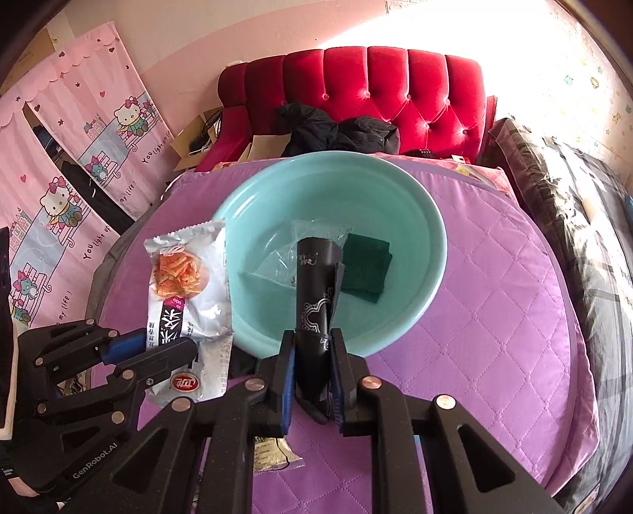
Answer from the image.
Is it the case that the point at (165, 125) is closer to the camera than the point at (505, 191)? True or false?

false

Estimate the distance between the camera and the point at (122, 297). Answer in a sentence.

The point at (122, 297) has a depth from the camera of 0.373 meters.

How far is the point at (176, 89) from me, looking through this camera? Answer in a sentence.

The point at (176, 89) has a depth from the camera of 0.969 meters.

